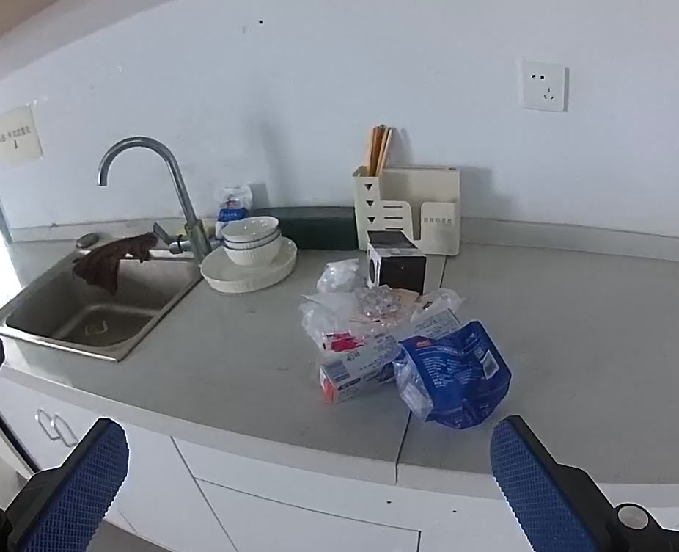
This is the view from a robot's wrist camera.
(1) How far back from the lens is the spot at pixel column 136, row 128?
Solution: 105.4cm
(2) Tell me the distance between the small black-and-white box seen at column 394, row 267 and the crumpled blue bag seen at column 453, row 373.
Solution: 25.7cm
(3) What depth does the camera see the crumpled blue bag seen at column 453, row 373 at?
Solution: 49.2cm
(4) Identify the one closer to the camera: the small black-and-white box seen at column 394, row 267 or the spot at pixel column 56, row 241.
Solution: the small black-and-white box seen at column 394, row 267
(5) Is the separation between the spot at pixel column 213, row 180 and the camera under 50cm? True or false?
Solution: false
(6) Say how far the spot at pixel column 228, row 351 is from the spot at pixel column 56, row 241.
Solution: 104.6cm
